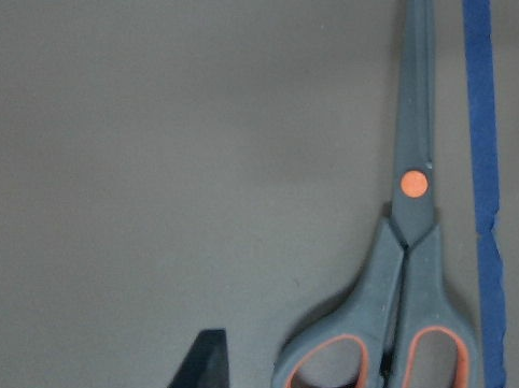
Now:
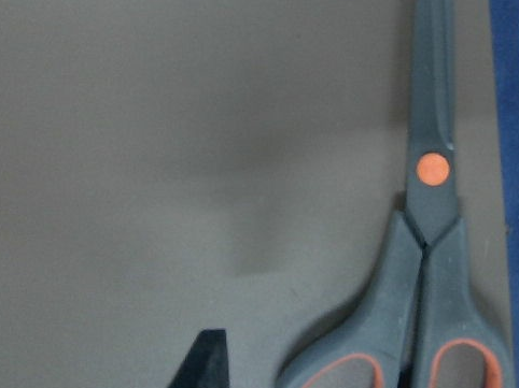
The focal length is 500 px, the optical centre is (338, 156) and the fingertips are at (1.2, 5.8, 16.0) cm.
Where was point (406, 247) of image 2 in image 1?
[390, 247]
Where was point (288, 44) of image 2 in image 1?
[297, 78]
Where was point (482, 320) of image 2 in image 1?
[454, 311]
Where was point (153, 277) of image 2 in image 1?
[180, 264]
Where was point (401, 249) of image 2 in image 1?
[386, 249]
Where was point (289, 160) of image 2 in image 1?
[295, 172]
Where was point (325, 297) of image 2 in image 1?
[322, 287]
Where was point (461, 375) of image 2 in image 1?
[436, 359]
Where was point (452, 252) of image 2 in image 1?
[429, 253]
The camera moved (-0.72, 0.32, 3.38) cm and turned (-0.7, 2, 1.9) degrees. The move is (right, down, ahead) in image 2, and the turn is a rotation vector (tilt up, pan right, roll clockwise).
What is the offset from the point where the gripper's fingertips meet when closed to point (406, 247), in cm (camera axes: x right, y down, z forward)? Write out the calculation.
In image 1: (390, 247)
Lens distortion: small
Corrected for the turn = (390, 247) rotated by (0.7, -2, -1.9) degrees = (375, 239)
Disparity in x = 375 - 406 = -31 px
Pixels from centre = 375 - 338 = 37 px
Depth = (focal length · move right - pixels from centre · move ahead) / disparity = (500 · (-0.72) - 37 · 3.38) / (-31) = (-360 - 125.06) / (-31) = -485.06 / (-31) = 15.6 cm
Right of the camera = (x - centre x) · depth / focal length = (406 - 338) · 15.6 / 500 = 2.1 cm
Down from the camera = (y - centre y) · depth / focal length = (247 - 156) · 15.6 / 500 = 2.8 cm
From the fingertips = (right, down, depth) - fingertips = (2.1, 2.8, 15.6) - (1.2, 5.8, 16.0) = (0.9, -3.0, -0.4) cm
Is that point where the fingertips would close? no
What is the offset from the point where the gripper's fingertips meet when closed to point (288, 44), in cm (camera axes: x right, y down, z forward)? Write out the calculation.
In image 1: (297, 78)
Lens distortion: small
Corrected for the turn = (297, 78) rotated by (0.7, -2, -1.9) degrees = (277, 73)
Disparity in y = 73 - 44 = 29 px
Pixels from centre = 73 - 156 = -83 px
Depth = (focal length · move down - pixels from centre · move ahead) / disparity = (500 · 0.32 - (-83) · 3.38) / 29 = (160 - (-280.54)) / 29 = 440.54 / 29 = 15.2 cm
Right of the camera = (x - centre x) · depth / focal length = (288 - 338) · 15.2 / 500 = -1.5 cm
Down from the camera = (y - centre y) · depth / focal length = (44 - 156) · 15.2 / 500 = -3.4 cm
From the fingertips = (right, down, depth) - fingertips = (-1.5, -3.4, 15.2) - (1.2, 5.8, 16.0) = (-2.7, -9.2, -0.8) cm
Is that point where the fingertips would close? no
